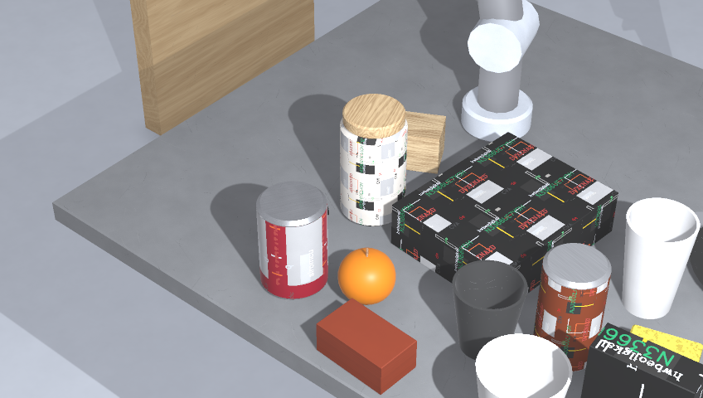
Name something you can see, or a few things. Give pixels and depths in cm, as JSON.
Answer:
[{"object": "box", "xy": [501, 211], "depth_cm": 137.8}, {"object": "can", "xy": [572, 299], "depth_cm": 120.3}]

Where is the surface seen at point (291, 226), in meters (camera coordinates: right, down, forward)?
(-0.061, 0.028, 1.283)

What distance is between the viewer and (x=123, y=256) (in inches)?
56.36

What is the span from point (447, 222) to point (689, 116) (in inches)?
17.26

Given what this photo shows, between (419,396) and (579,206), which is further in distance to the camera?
(579,206)

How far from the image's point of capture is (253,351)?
243.0cm

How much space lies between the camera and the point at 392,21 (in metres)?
1.800

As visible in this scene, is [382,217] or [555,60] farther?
[555,60]

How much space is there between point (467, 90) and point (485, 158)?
233 millimetres

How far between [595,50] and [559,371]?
69.7 cm

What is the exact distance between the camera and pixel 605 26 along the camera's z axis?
337.0 centimetres

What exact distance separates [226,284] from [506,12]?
0.458m

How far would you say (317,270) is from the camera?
1.335m

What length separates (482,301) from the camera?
51.25 inches

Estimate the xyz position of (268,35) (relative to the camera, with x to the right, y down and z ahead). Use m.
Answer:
(-0.207, -0.407, 3.131)

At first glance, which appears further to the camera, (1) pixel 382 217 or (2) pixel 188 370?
(2) pixel 188 370

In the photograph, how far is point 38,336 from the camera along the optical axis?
246.1 cm

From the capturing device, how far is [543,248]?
133.5 centimetres
